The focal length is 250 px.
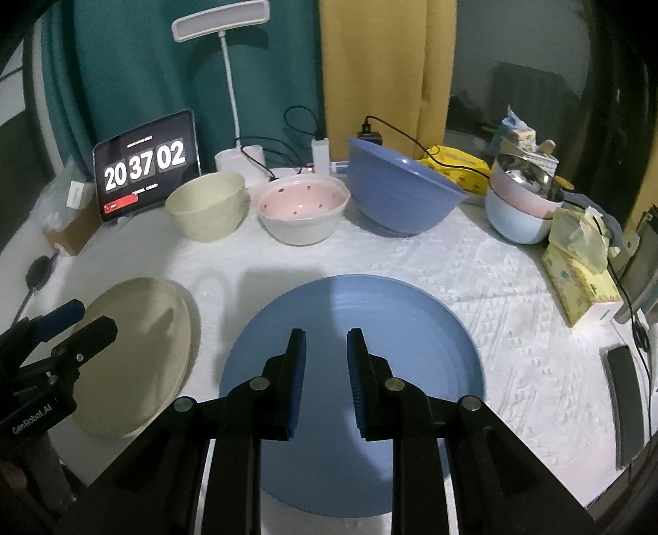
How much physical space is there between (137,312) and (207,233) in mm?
139

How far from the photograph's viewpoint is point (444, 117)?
0.37m

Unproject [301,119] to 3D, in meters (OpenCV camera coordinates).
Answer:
(-0.047, -0.281, 0.420)

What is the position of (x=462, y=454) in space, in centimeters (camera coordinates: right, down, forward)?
(3.8, 5.2, 4.8)

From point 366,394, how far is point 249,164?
426 millimetres

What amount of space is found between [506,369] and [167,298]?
14.04 inches

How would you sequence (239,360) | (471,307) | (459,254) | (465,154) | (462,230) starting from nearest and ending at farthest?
(239,360) → (471,307) → (459,254) → (462,230) → (465,154)

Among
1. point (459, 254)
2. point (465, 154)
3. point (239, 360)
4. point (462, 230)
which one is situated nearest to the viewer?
point (239, 360)

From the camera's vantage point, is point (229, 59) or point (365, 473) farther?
point (229, 59)

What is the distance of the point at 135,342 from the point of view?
209 mm

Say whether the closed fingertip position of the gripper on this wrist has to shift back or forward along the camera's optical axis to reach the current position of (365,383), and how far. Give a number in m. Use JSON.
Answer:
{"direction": "back", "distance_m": 0.049}

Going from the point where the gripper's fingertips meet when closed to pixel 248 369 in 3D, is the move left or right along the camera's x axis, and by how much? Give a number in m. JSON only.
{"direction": "left", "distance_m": 0.063}

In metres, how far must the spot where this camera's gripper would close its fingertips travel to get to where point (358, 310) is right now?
0.10

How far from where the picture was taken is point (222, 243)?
12.86 inches

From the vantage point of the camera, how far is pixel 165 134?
1.208 ft

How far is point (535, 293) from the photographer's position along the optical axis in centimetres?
23.2

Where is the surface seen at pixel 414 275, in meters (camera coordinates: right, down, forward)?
(0.099, 0.007, 0.271)

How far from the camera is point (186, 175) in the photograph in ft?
1.32

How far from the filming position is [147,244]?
1.094 feet

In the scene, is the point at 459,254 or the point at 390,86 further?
the point at 390,86

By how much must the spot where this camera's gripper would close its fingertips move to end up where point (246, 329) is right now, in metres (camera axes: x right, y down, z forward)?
(-0.066, 0.013, 0.068)

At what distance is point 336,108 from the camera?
1.226ft

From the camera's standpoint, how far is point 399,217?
0.27 meters

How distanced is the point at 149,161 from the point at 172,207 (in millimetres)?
189

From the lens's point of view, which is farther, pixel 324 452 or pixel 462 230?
pixel 462 230

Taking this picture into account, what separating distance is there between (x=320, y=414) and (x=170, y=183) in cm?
46.0

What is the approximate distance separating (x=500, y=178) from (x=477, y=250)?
4.02 inches
